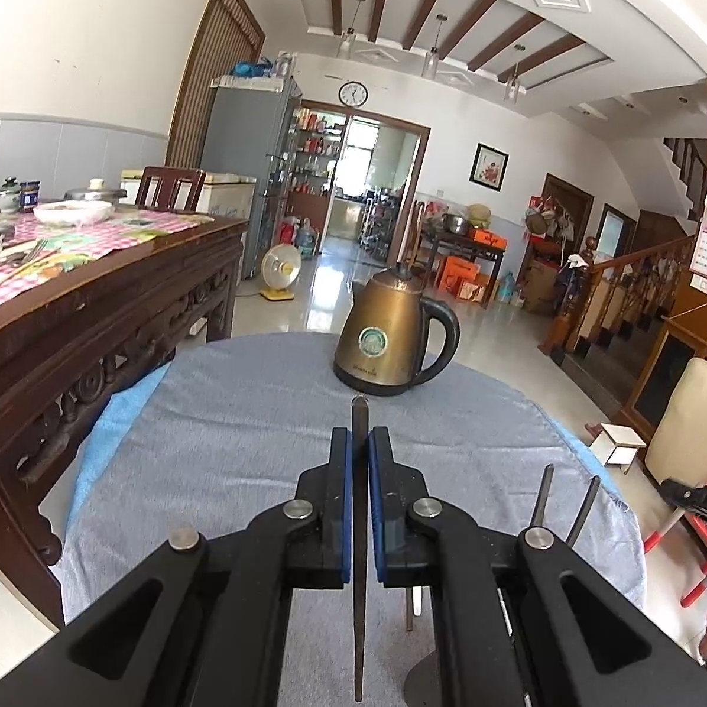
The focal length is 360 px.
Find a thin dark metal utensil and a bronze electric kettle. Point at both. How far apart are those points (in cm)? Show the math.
Thin dark metal utensil: pixel (359, 589), depth ~ 11.3 cm
Bronze electric kettle: pixel (390, 341), depth ~ 63.1 cm
Gap in the image plane ~ 11.5 cm
Depth gap = 63.1 - 11.3 = 51.8 cm
Total distance = sqrt(gap in the image plane**2 + depth gap**2) = sqrt(11.5**2 + 51.8**2) = 53.1 cm
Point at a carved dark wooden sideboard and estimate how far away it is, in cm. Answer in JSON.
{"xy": [59, 317], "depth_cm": 29.1}
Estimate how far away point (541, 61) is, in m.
2.333
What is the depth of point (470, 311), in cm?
386.1
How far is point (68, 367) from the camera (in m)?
0.325
